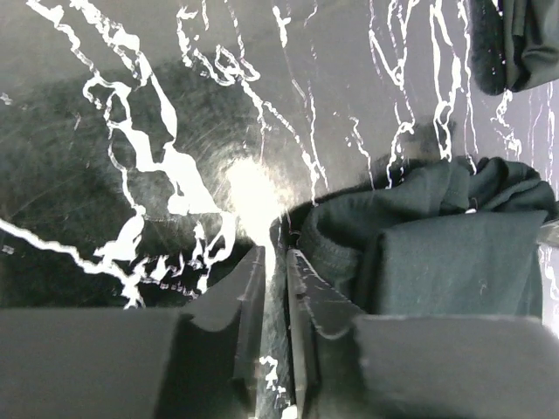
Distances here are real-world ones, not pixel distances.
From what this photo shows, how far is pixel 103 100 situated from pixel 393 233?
0.132m

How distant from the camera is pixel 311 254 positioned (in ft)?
0.515

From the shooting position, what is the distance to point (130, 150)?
0.118 meters

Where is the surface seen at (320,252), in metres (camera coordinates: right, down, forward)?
(0.018, 0.018, 0.157)

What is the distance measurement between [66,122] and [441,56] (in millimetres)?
232

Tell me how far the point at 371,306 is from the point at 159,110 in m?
0.121

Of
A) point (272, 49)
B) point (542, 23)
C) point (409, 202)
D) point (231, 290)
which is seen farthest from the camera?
point (542, 23)

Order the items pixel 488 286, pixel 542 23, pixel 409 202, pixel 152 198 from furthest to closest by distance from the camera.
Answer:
pixel 542 23 > pixel 488 286 > pixel 409 202 > pixel 152 198

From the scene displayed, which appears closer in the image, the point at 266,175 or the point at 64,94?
the point at 64,94

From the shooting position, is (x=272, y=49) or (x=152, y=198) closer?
(x=152, y=198)

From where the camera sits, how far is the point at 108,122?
11.3 cm

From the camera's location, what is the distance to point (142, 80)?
0.389 feet

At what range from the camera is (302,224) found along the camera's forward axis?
16.9cm

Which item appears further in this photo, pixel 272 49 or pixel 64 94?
pixel 272 49

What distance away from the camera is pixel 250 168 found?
5.85 inches

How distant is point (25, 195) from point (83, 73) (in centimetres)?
4.2

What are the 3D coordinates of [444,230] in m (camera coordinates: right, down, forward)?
(0.090, 0.010, 0.188)

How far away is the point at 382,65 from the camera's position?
195 mm

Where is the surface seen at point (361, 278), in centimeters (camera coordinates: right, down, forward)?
(3.8, 3.1, 16.1)

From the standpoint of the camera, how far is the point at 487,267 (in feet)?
0.722

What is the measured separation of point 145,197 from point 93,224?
0.019 meters

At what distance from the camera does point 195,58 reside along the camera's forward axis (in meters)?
0.129

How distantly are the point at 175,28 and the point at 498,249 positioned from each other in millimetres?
233
